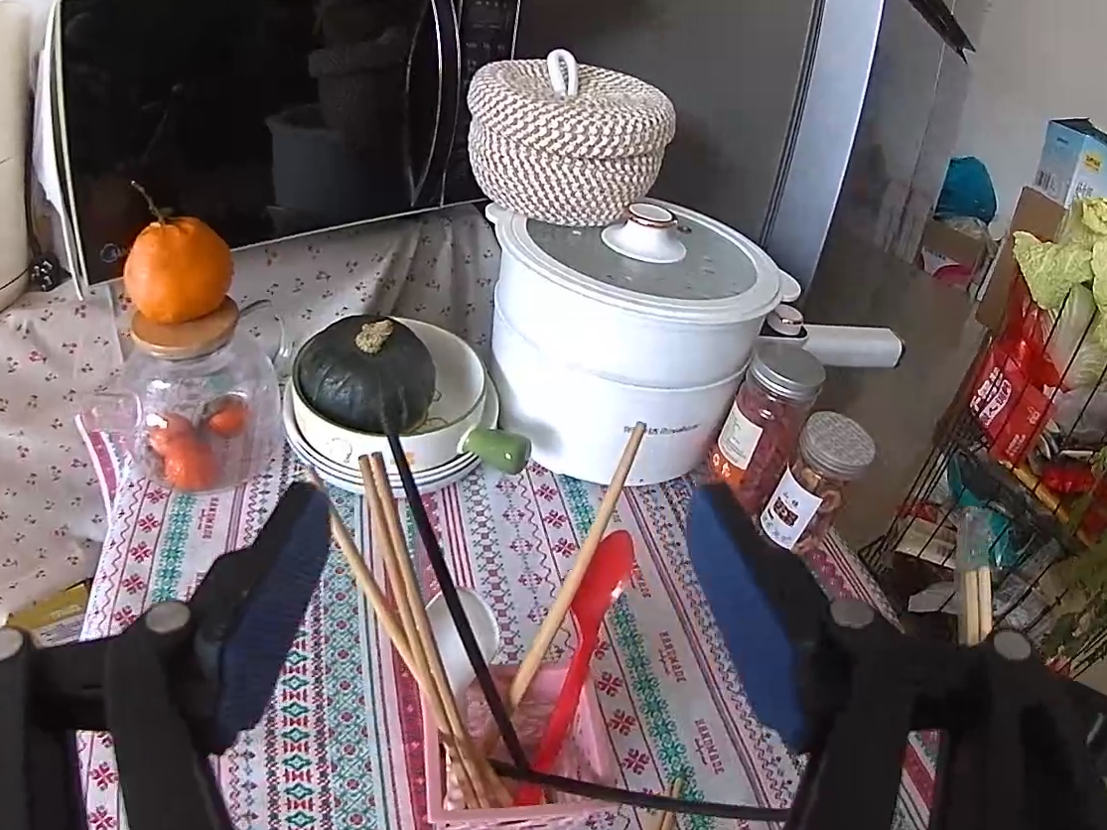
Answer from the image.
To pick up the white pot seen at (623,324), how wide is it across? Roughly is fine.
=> ~8 inches
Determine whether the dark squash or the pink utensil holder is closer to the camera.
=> the pink utensil holder
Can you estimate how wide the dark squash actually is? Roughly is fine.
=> ~4 inches
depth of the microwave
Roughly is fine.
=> ~18 inches
